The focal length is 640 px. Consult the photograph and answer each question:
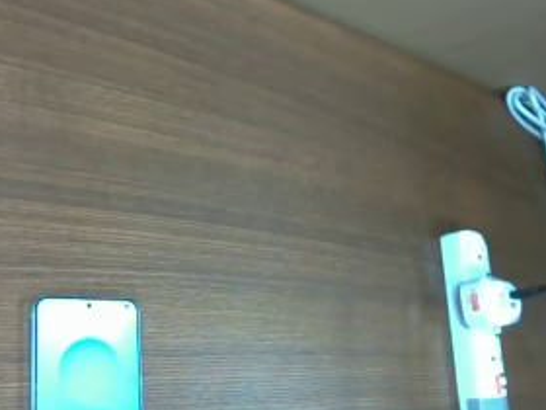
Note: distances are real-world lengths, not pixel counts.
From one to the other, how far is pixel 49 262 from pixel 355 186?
306 mm

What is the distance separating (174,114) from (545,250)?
0.551 m

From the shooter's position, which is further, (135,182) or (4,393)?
(135,182)

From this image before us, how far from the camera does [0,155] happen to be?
39.7cm

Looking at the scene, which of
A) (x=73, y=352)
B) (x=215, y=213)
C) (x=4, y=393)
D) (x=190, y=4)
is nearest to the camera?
(x=4, y=393)

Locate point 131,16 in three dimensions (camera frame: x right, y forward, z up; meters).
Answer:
(-0.107, 0.492, 0.142)

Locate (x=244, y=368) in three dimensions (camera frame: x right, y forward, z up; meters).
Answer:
(-0.021, 0.467, -0.122)

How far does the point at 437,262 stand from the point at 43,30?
43.3 centimetres

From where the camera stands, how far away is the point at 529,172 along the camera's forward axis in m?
0.840

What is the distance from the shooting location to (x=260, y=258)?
0.506 m

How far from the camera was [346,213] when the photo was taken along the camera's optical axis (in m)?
0.586

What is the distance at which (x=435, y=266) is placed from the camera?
2.143ft

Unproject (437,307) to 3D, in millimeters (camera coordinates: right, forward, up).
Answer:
(168, 638, -105)

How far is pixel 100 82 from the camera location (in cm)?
45.7

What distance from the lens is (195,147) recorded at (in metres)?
0.497

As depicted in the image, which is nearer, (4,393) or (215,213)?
(4,393)

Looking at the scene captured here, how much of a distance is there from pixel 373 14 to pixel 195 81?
9.08 inches

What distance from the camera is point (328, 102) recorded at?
61.2 centimetres

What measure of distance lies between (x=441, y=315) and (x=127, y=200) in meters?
0.353

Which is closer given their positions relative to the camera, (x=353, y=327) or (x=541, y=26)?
(x=353, y=327)

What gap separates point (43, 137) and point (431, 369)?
0.411m

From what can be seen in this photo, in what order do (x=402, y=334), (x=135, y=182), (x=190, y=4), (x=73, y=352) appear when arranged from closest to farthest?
1. (x=73, y=352)
2. (x=135, y=182)
3. (x=190, y=4)
4. (x=402, y=334)

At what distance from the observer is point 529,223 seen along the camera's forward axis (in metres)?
0.806
